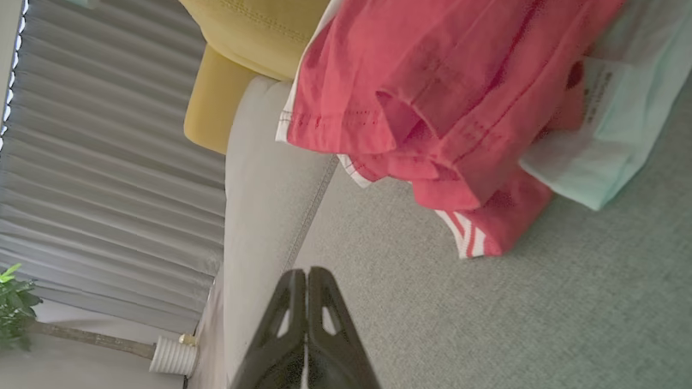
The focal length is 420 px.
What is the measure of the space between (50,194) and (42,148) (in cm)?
40.1

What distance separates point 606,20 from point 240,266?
2.487ft

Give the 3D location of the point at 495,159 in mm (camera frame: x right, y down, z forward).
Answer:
(45, -10, 137)

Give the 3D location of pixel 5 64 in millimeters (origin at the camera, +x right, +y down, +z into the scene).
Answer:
(-2571, -998, 3037)

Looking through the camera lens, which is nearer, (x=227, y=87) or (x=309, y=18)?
(x=309, y=18)

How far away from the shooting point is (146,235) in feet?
12.511

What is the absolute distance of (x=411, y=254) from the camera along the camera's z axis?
23.9 centimetres

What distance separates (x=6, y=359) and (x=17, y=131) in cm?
185.7

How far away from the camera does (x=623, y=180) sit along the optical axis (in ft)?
0.490

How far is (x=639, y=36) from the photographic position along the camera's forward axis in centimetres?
15.8

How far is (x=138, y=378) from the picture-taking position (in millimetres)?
3262

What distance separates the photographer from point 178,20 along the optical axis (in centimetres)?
343.4

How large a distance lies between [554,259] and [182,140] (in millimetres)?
3867

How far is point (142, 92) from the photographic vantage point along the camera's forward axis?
3505 millimetres

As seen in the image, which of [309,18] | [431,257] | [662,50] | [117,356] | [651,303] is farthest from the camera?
[117,356]

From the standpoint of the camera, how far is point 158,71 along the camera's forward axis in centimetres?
349.8

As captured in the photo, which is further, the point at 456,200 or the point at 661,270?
the point at 456,200

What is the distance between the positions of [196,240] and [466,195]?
4093 millimetres

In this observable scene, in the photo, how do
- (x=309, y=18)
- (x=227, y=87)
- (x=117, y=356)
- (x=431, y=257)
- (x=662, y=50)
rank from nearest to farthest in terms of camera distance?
(x=662, y=50), (x=431, y=257), (x=309, y=18), (x=227, y=87), (x=117, y=356)

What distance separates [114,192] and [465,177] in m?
4.097

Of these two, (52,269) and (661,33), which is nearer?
(661,33)

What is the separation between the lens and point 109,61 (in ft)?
11.088

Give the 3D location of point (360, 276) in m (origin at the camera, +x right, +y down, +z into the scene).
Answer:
(0.010, 0.055, 0.281)
